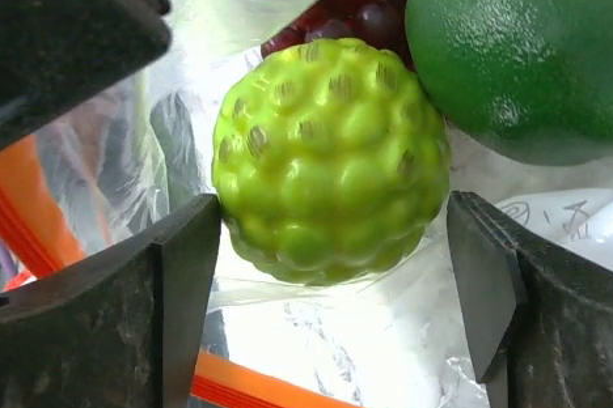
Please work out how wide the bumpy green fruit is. 2.6 inches
